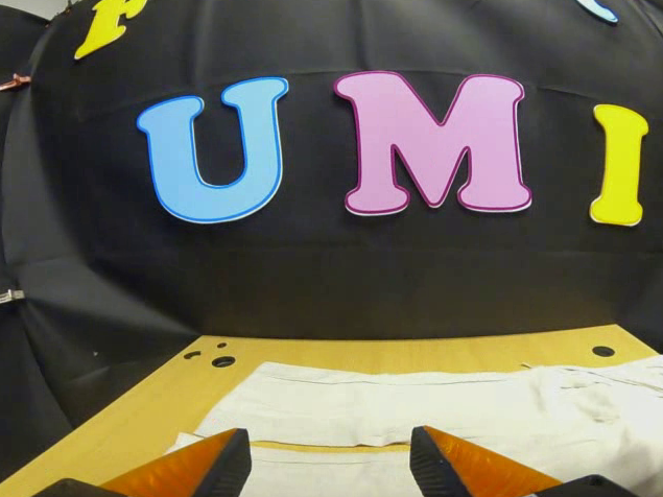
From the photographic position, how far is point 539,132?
0.498m

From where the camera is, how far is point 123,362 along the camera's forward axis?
71.6cm

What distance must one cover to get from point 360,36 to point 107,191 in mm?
648

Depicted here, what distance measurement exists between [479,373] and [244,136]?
0.654 meters

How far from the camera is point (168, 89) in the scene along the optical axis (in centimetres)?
56.3

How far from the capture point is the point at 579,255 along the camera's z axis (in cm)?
56.2

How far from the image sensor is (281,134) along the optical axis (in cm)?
57.6

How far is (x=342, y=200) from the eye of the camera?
60.2cm

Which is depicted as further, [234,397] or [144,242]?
[144,242]

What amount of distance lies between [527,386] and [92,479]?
71.1 centimetres

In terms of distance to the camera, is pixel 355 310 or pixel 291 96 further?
pixel 355 310

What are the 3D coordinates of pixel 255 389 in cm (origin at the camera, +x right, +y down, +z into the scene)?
(-13.7, 28.4, 53.6)

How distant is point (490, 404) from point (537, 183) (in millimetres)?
451

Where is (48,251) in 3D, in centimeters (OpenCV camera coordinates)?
(-71.9, -2.1, 62.9)

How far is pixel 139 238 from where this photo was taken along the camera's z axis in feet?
2.195

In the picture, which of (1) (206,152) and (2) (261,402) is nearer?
(2) (261,402)

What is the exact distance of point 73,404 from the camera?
62.3cm

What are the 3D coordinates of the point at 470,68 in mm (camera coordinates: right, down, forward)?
(243, -372, 479)

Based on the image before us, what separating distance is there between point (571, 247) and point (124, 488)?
0.756 meters

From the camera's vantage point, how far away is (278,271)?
663mm

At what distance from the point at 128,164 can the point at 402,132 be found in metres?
0.563
